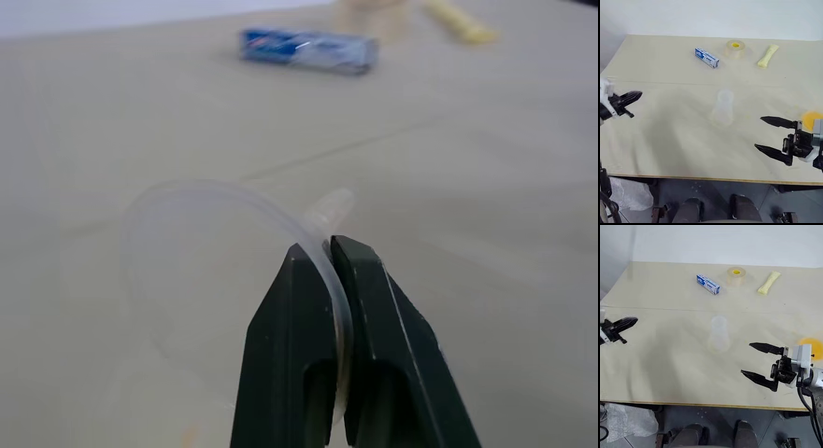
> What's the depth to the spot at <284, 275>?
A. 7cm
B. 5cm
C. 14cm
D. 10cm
A.
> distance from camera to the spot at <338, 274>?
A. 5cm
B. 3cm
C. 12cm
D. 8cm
D.
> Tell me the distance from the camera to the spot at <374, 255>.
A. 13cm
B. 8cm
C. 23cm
B.
